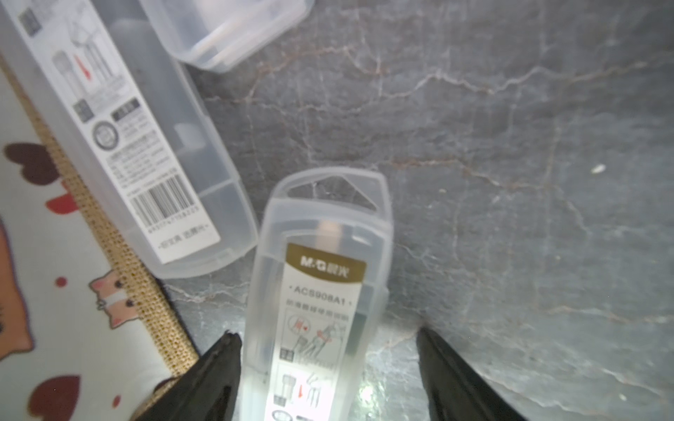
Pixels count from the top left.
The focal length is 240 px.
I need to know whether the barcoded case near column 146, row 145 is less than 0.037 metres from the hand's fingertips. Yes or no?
no
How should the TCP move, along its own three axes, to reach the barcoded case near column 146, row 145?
0.054 metres to the left; 0.073 metres up; 0.006 metres forward
